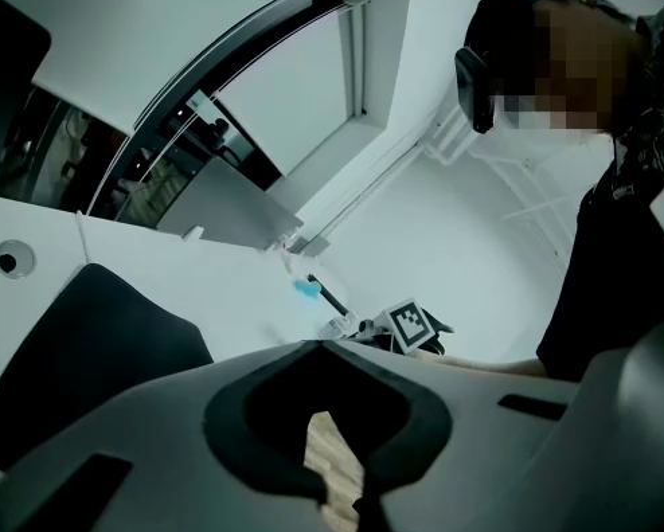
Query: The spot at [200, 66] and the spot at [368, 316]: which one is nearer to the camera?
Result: the spot at [200, 66]
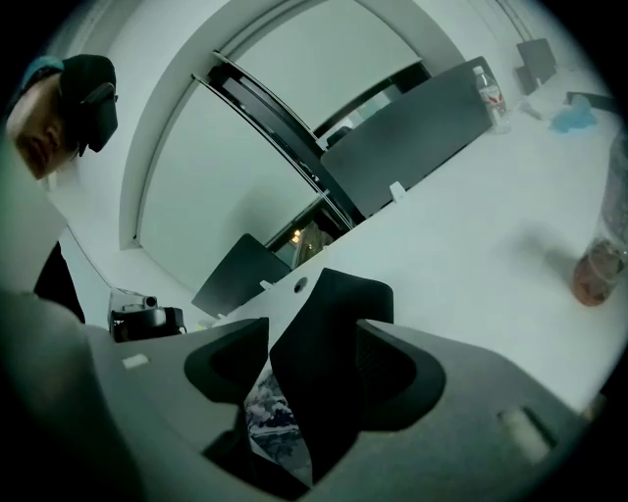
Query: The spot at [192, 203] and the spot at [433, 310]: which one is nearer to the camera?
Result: the spot at [433, 310]
